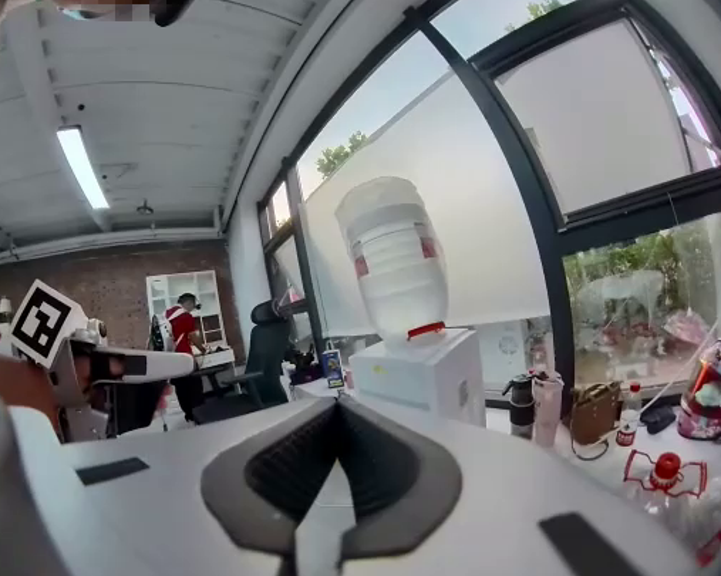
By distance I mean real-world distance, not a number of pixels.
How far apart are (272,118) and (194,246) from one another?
98.55 inches

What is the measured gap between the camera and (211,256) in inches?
118.73

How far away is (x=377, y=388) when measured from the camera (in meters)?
0.559

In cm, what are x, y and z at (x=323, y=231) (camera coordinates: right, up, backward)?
(-30.5, 48.0, -176.0)

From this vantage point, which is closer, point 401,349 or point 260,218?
point 401,349

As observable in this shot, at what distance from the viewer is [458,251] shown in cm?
98.5

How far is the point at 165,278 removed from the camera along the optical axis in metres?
2.381

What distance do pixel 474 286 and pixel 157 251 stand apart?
3.991 meters

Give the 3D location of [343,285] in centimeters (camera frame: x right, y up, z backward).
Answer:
(-13.0, 2.2, -165.5)

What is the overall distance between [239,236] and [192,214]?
116.9 cm

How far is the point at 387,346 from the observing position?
0.612 metres

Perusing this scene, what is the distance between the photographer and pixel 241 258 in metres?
2.618

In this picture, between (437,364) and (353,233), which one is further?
(353,233)

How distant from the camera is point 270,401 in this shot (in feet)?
4.002

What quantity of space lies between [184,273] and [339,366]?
2.784m

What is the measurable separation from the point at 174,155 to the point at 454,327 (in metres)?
2.969

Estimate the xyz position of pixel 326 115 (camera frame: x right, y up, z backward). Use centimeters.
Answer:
(-24.4, 141.3, -148.8)

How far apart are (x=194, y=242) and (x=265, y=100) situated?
2604 millimetres

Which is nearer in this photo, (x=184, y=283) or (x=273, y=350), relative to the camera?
(x=273, y=350)

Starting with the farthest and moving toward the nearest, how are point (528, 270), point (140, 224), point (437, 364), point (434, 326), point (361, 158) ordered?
point (140, 224) > point (361, 158) > point (528, 270) > point (434, 326) > point (437, 364)

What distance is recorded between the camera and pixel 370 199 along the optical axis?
1.891 ft

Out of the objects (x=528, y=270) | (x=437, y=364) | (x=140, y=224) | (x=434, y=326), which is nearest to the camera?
(x=437, y=364)

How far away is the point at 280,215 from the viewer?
2404 mm
